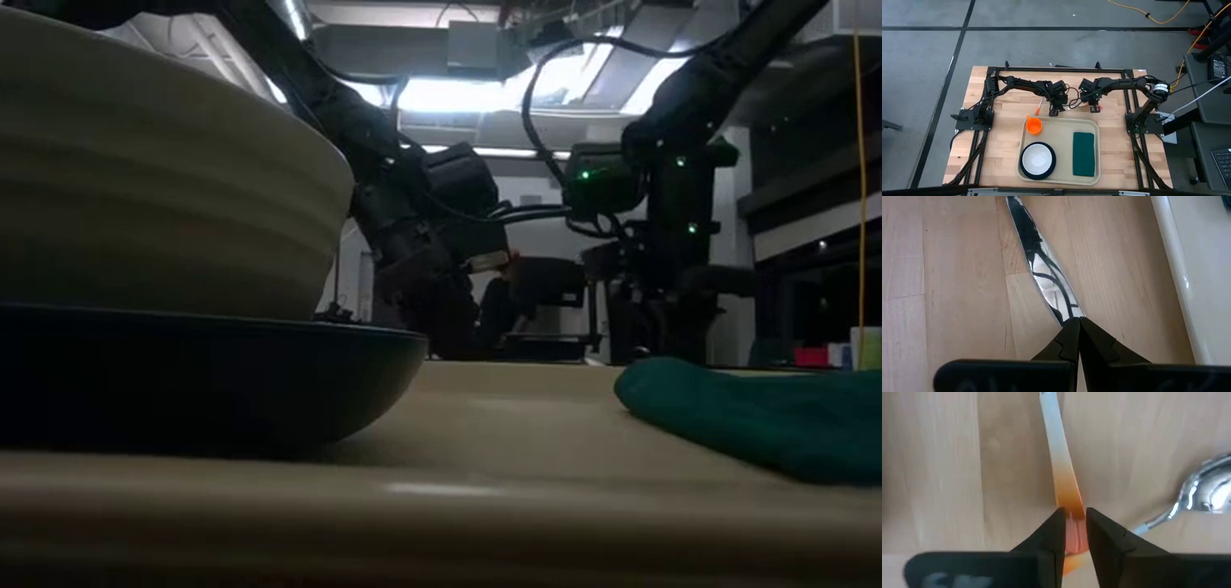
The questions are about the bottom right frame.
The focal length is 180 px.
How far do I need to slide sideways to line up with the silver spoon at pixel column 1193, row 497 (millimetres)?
right by 79 millimetres
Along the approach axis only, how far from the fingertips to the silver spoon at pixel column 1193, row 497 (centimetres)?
1.0 centimetres
